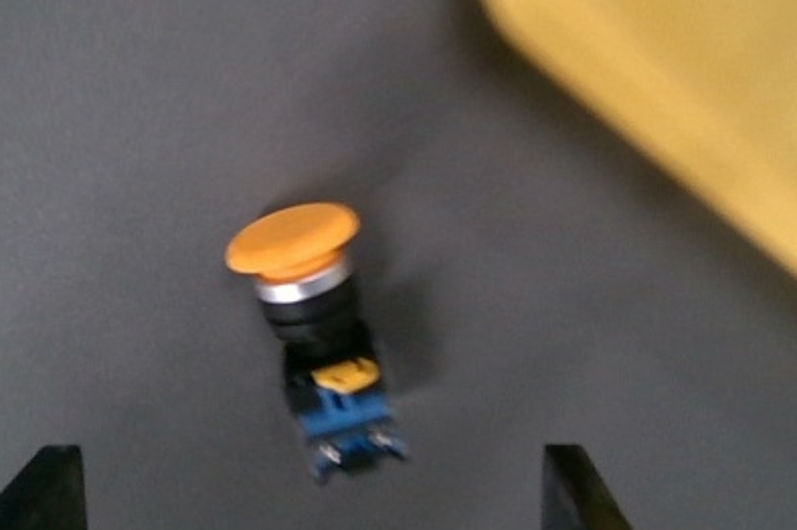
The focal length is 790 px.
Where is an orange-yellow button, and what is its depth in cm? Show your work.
Location: (288, 245)
Endpoints: (231, 268), (357, 218)
Size in the image = √((357 - 231)² + (268 - 218)²) = 136 px
True size ≈ 3.8 cm
Distance from the camera = focal length · true size / size in the image = 790 · 3.8 / 136 = 22.1 cm
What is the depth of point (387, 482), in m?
0.268
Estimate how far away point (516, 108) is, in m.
0.237
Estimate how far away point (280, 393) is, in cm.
25.6
